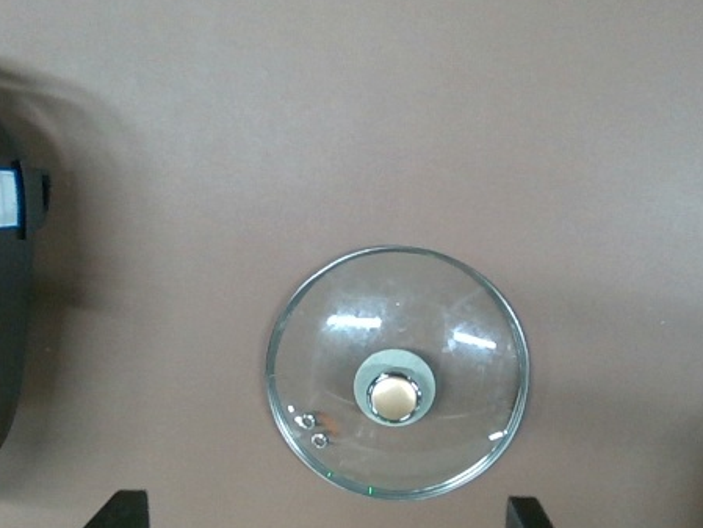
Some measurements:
What's the depth of the spot at pixel [379, 500] in this frame? Use a full sentence.
=> From where the picture was taken, the spot at pixel [379, 500] is about 57.4 cm away.
What is the true 3D distance from the spot at pixel [644, 464] to the spot at pixel [558, 43]? Use a full sentence.
=> The distance from the spot at pixel [644, 464] to the spot at pixel [558, 43] is 38.8 cm.
How far back from the lens is the spot at pixel [304, 323]? Use a full sentence.
=> Measured from the camera, the spot at pixel [304, 323] is 56.0 cm away.
